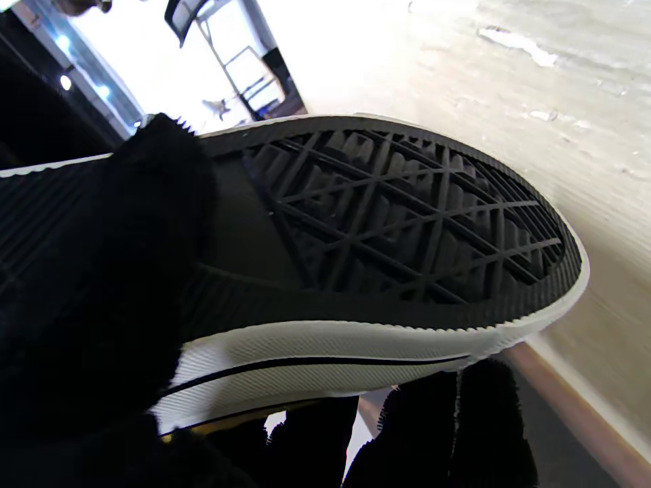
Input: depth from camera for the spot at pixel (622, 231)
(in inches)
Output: 9.3 inches
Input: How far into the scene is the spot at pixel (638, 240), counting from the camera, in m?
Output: 0.228 meters
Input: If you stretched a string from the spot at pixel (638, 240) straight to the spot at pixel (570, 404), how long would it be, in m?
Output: 0.258 meters
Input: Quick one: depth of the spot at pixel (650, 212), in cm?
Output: 21.0 centimeters
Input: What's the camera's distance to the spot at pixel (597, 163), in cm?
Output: 22.5 centimeters
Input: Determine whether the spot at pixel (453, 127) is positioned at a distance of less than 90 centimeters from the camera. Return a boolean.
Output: True
